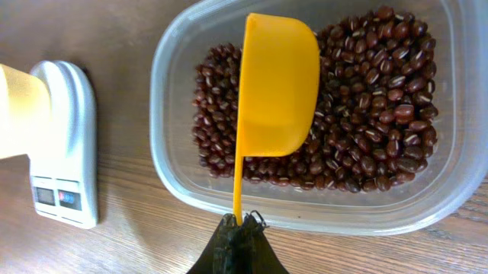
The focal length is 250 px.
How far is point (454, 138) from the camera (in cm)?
8.7
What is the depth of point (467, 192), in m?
0.08
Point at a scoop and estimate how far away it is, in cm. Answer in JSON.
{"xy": [280, 65], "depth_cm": 10.2}
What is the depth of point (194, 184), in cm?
15.0
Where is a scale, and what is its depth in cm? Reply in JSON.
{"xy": [63, 164], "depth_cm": 32.5}
